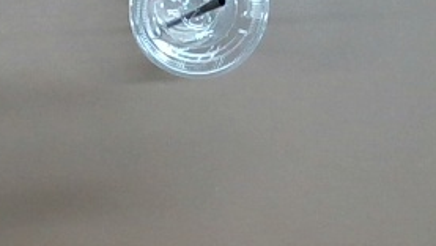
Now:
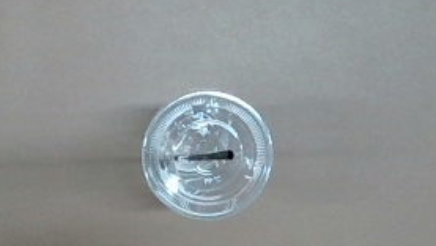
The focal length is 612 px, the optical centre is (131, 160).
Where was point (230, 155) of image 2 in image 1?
[221, 1]
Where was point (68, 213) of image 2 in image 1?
[59, 88]
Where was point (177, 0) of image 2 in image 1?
out of view
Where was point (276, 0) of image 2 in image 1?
out of view
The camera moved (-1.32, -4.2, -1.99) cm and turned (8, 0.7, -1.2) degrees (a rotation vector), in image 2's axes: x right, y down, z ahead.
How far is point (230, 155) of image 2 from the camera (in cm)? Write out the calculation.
In image 1: (221, 1)
Lens distortion: small
Corrected for the turn = (221, 1) rotated by (-8, -0.7, 1.2) degrees = (214, 92)
Parallax in y = 92 - 155 = -63 px
Pixels from centre = 92 - 160 = -68 px
Depth = (focal length · move down - pixels from centre · move ahead) / parallax = (612 · (-4.2) - (-68) · (-1.99)) / (-63) = (-2570.4 - 135.32) / (-63) = -2705.72 / (-63) = 42.9 cm
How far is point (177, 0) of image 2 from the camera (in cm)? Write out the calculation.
In image 1: out of view, so can't triangulate
Depth ≈ 58.3 cm
